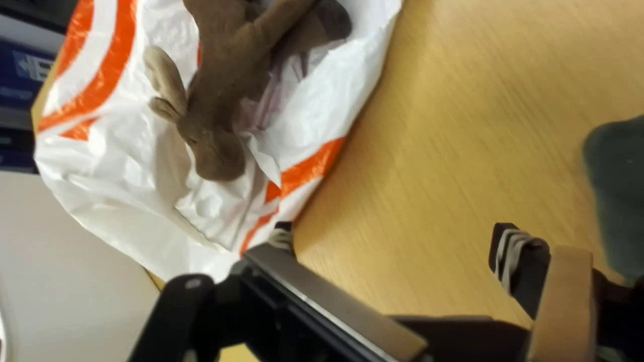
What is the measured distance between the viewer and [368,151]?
0.294m

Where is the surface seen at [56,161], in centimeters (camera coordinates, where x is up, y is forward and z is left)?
(1.9, 31.6, 22.8)

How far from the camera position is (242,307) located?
0.110 meters

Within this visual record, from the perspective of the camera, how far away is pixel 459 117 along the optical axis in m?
0.250

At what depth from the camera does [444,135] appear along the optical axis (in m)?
0.256

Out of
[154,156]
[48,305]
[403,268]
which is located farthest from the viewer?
[48,305]

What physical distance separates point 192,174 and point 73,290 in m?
0.202

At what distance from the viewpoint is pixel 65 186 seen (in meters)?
0.323

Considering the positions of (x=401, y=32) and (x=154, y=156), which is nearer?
(x=401, y=32)

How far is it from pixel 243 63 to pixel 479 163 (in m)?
0.193

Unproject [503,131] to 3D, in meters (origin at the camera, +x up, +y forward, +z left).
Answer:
(0.033, 0.233, -0.114)

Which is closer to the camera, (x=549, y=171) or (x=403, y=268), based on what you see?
(x=549, y=171)

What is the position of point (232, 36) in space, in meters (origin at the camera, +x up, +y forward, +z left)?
(0.115, 0.289, 0.072)

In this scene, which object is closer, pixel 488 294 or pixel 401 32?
pixel 488 294

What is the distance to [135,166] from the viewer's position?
12.21 inches

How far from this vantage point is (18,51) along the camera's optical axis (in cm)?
338.1

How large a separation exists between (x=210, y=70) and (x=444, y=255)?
0.225 meters

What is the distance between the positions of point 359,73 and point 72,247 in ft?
1.387

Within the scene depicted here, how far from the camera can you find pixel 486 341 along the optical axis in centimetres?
8.6

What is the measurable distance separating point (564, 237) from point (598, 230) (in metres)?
0.017

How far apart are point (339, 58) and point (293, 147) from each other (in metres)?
0.079

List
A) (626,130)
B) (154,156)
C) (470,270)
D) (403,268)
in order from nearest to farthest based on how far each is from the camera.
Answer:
(626,130), (470,270), (403,268), (154,156)

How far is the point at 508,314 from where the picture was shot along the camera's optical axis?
227mm
